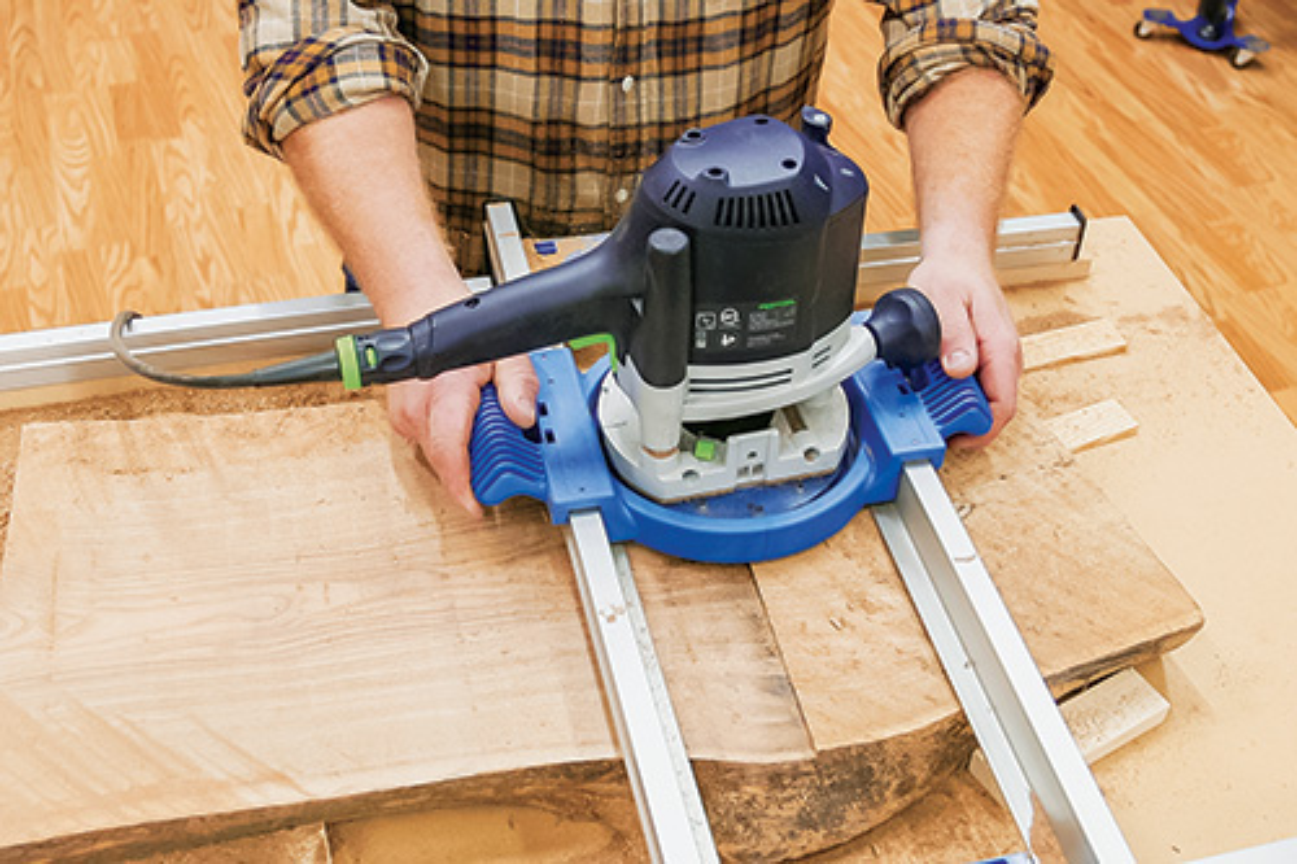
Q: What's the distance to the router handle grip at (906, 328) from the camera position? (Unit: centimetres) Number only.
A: 141.1
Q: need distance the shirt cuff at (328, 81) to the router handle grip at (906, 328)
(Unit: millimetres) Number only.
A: 481
